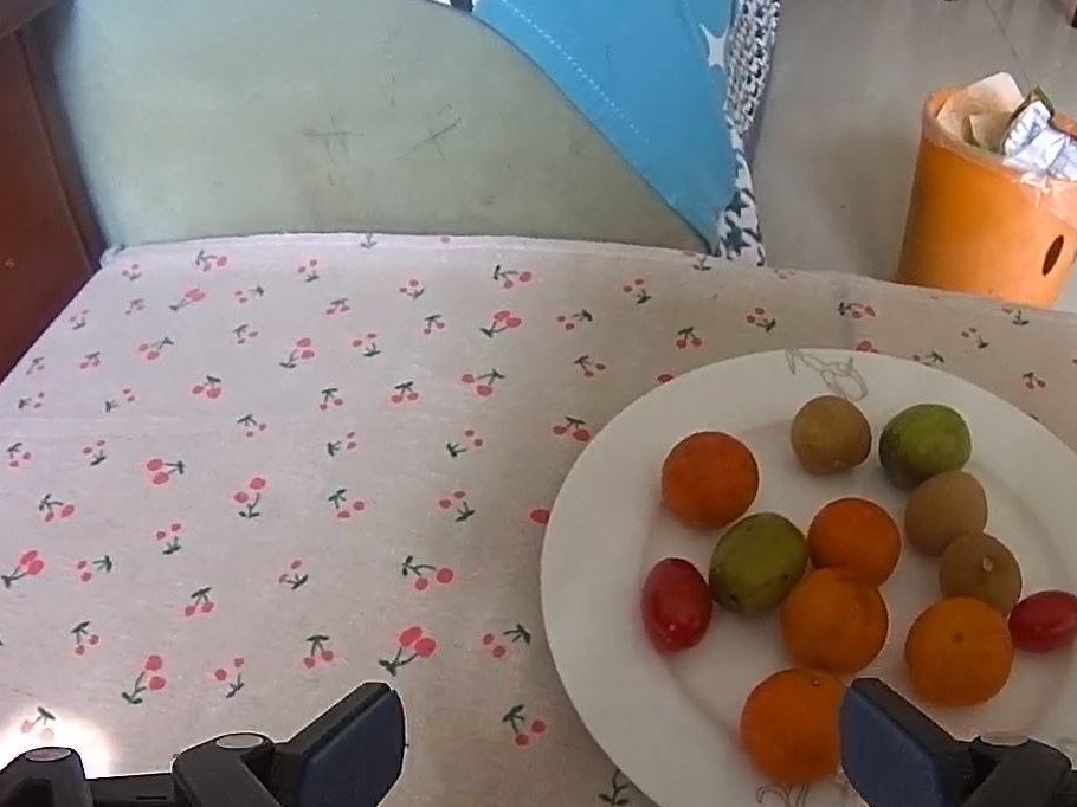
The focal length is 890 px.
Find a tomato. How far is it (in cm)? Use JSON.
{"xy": [678, 607], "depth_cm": 25.6}
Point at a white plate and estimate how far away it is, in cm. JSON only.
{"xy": [665, 720], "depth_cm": 24.2}
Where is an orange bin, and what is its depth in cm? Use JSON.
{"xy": [987, 228], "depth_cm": 72.3}
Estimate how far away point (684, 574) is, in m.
0.263
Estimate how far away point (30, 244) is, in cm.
34.6
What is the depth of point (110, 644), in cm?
25.3
